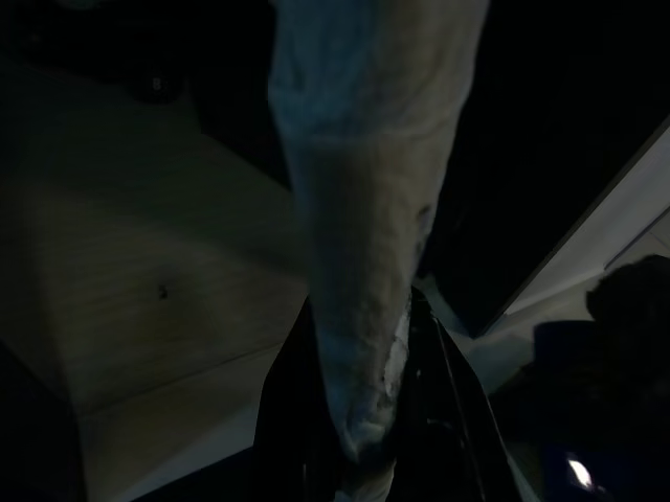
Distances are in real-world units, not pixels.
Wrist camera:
Tell me how far it is between the point at <587, 275> and the point at <621, 246>.
=> 0.095 m
Say which is nearer to the lens: the point at <133, 480> or the point at <82, 350>.
=> The point at <133, 480>
Is the point at <587, 275> in front of the point at <136, 351>, as seen from the camera? True or false?
=> False
the depth at the point at <621, 246>?
=> 0.890 m
dist the point at <133, 480> to the point at <136, 351>?
=> 0.236 m
Guess how far the point at <101, 370> is from the lens.
=> 0.769 m
